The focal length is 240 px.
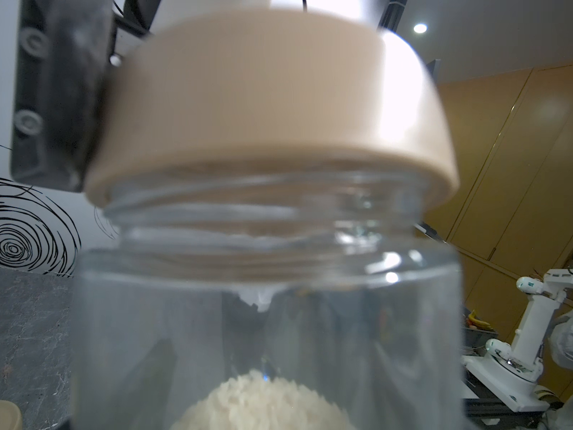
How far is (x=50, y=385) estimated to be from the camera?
350 millimetres

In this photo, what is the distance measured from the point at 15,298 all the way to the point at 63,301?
0.284 ft

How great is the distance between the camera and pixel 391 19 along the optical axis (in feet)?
2.147

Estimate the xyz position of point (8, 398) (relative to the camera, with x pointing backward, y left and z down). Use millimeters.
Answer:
(-315, 419, 258)

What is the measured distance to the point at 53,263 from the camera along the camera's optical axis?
586mm

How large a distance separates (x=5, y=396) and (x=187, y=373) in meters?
0.499

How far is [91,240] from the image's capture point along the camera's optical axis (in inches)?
23.58

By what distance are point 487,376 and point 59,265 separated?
122.9cm

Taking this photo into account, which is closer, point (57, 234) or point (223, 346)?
point (223, 346)

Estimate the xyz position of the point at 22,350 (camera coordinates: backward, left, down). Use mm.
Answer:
(-376, 469, 226)

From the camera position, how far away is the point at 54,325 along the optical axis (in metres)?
0.439

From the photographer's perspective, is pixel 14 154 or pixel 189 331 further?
pixel 189 331

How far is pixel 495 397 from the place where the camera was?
0.706m

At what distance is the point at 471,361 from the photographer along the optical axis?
0.783 metres

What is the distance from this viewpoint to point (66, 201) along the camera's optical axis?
55.5 cm

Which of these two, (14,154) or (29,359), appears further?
(29,359)

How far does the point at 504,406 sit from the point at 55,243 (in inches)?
49.58

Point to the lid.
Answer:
[268,104]
